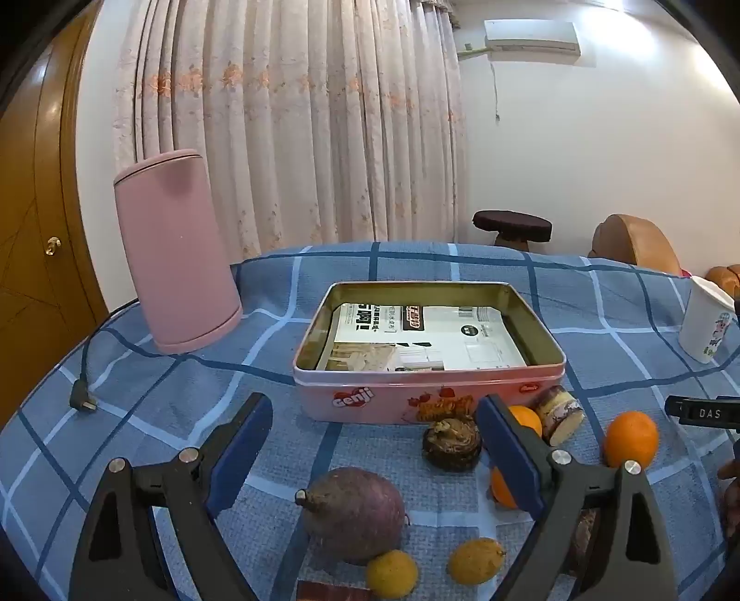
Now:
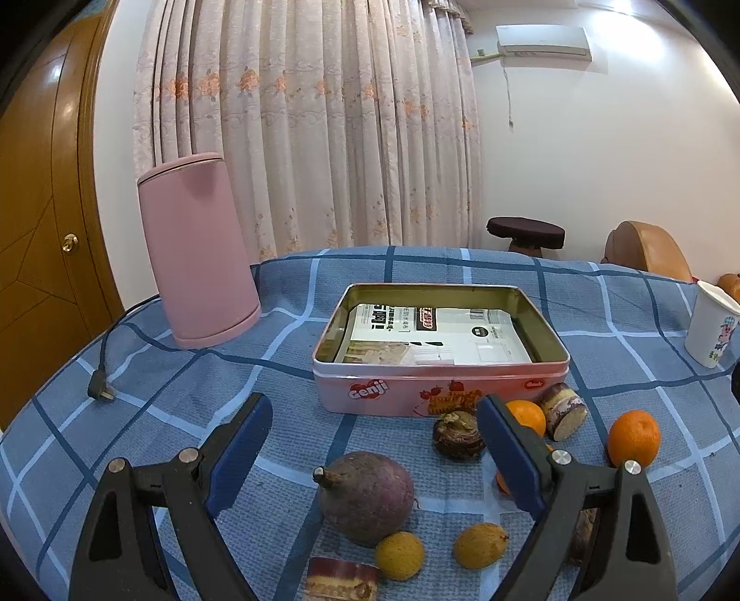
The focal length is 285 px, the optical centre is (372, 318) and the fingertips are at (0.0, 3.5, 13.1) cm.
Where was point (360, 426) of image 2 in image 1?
[346, 435]
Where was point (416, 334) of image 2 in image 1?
[402, 334]
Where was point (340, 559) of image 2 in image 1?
[329, 582]
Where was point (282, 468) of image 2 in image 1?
[265, 482]
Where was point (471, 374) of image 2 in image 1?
[461, 379]
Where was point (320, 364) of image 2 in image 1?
[301, 371]
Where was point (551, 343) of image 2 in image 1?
[544, 341]
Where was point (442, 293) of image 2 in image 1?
[429, 291]
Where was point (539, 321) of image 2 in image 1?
[531, 318]
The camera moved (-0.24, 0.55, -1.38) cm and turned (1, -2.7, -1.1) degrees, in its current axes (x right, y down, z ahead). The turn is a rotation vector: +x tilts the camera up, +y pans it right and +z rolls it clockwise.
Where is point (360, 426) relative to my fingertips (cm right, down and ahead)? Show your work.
In image 1: (346, 435)
Lens distortion: too large to triangulate
Depth by eye ≈ 20.3 cm
Right of the camera ≈ -0.9 cm
Down from the camera ≈ 8.1 cm
Offset = (right, down, depth) − fingertips = (-0.9, 8.1, 20.3) − (0.0, 3.5, 13.1) = (-0.9, 4.6, 7.2) cm
Between the fingers? no
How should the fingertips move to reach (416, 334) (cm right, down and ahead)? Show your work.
In image 1: (402, 334)
Lens distortion: small
Without the rotation = (402, 334) rotated by (-1, 2.7, 1.1) degrees = (415, 340)
Shift in y = 340 − 334 = 6 px, too small to triangulate
Depth by eye ≈ 30.7 cm
Right of the camera = (x − centre x) × depth / focal length = (416 − 372) × 30.7 / 285 = 4.7 cm
Down from the camera = (y − centre y) × depth / focal length = (334 − 318) × 30.7 / 285 = 1.7 cm
Offset = (right, down, depth) − fingertips = (4.7, 1.7, 30.7) − (0.0, 3.5, 13.1) = (4.7, -1.8, 17.6) cm
Between the fingers? no
